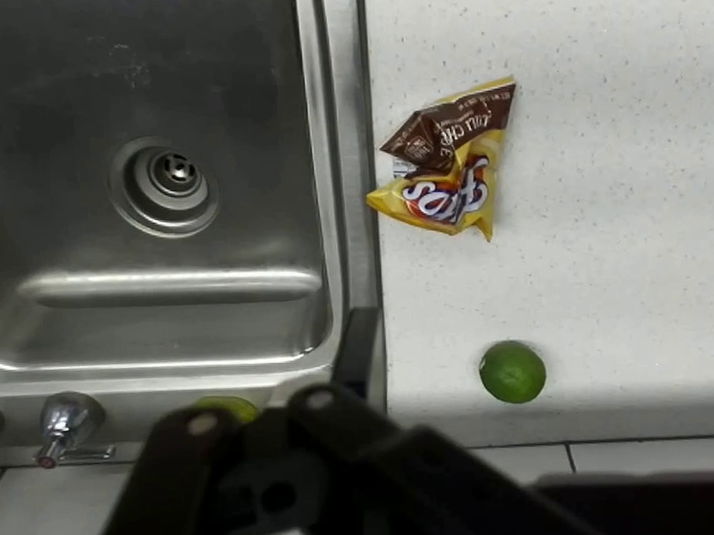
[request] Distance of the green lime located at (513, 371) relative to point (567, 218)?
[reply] about 161 millimeters
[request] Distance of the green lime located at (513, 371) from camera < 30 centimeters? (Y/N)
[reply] N
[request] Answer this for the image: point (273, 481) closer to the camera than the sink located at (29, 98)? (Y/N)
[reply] Y
